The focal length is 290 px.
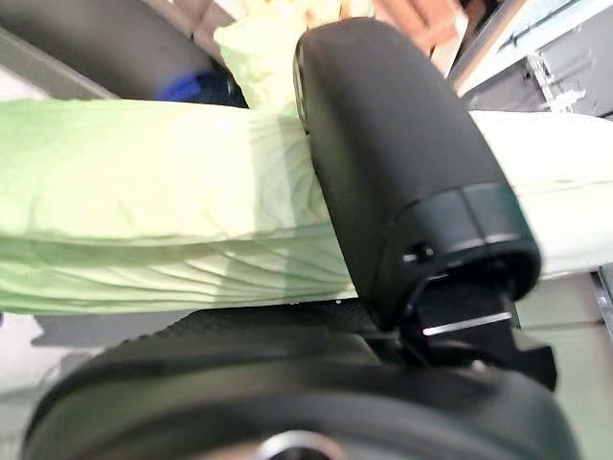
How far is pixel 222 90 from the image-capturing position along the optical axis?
0.49 metres

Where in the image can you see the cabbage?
(154, 212)

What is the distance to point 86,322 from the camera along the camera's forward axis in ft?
1.59
